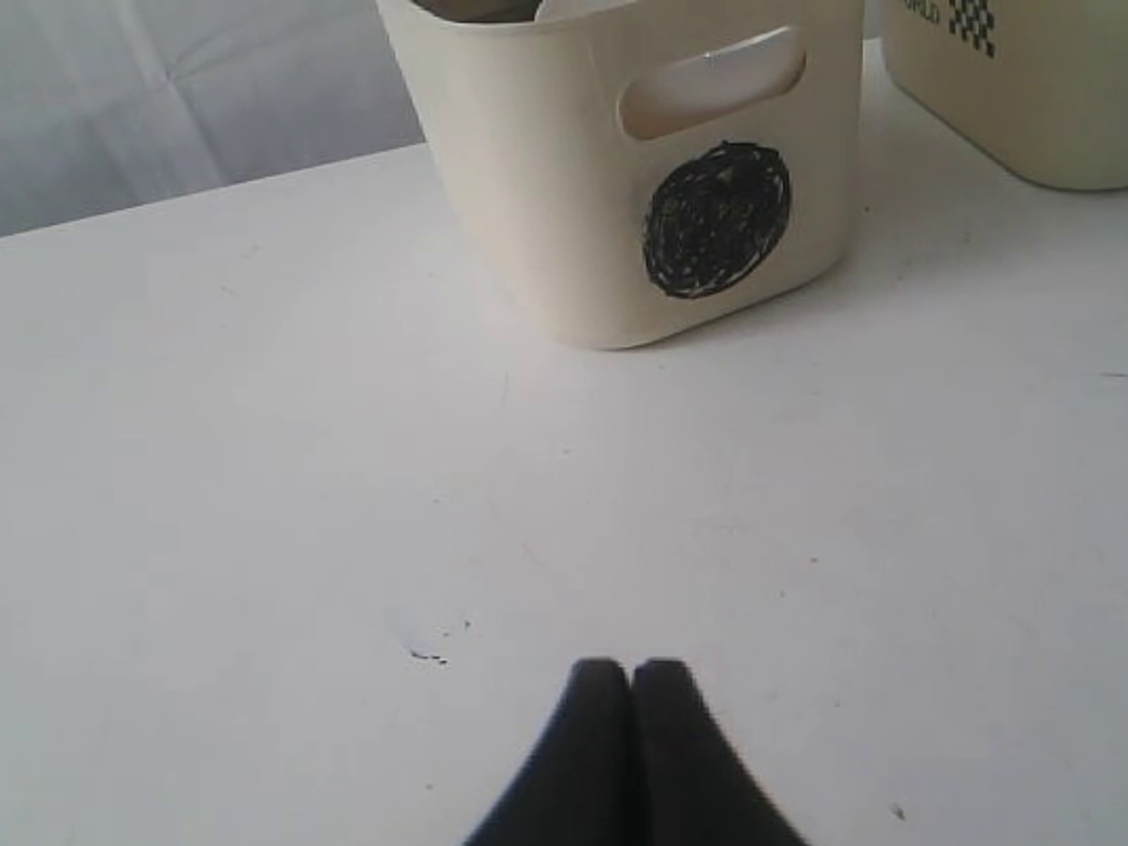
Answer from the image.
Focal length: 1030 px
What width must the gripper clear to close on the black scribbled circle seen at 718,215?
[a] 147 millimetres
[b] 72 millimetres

[b]

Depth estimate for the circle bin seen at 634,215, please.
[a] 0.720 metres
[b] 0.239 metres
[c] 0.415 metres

[c]

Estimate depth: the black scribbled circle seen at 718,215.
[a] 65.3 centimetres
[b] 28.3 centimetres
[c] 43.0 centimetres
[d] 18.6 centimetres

[c]

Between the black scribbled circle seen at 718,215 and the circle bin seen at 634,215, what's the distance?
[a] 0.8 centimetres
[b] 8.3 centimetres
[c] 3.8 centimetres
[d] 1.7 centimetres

[c]

